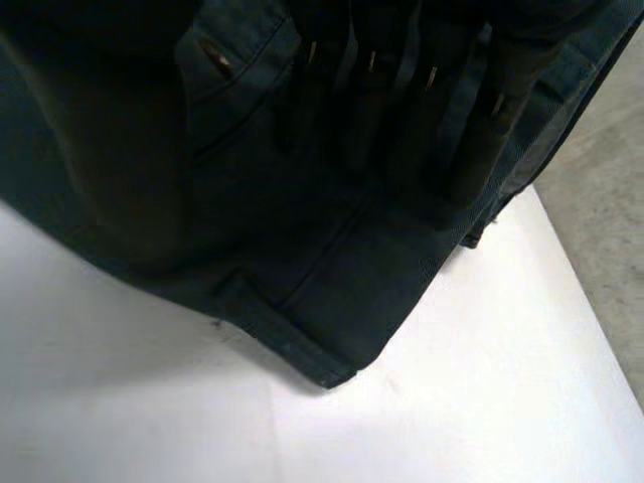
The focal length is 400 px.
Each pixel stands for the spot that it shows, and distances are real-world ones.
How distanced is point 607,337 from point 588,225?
0.486 ft

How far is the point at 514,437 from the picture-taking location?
23.2 centimetres

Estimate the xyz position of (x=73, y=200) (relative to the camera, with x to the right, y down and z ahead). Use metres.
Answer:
(-0.073, -0.011, 0.117)

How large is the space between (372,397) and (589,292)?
49.1 cm

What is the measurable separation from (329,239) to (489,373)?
0.17 meters

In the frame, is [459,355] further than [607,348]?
No

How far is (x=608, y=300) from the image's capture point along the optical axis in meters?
0.51

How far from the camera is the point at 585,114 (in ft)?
1.82

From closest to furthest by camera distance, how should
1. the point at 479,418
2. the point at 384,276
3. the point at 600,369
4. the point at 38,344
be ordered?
the point at 38,344
the point at 384,276
the point at 479,418
the point at 600,369

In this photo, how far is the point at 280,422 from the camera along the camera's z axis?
0.14m

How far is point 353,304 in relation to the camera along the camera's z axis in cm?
14.3

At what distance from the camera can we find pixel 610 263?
1.684 feet

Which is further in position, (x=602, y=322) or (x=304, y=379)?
(x=602, y=322)

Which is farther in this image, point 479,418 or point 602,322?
point 602,322

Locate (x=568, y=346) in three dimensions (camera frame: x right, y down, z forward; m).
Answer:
(0.238, 0.103, 0.374)

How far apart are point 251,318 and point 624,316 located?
0.55m

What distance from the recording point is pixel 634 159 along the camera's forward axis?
50.8 centimetres

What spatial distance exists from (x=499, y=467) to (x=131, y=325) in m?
0.20

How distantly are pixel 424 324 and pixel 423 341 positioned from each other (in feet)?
0.04

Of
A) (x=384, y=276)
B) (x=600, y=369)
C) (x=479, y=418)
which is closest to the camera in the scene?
(x=384, y=276)

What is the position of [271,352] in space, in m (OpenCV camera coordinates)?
(-0.017, 0.042, 0.144)

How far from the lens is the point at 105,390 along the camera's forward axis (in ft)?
0.35

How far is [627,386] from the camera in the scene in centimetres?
46.9
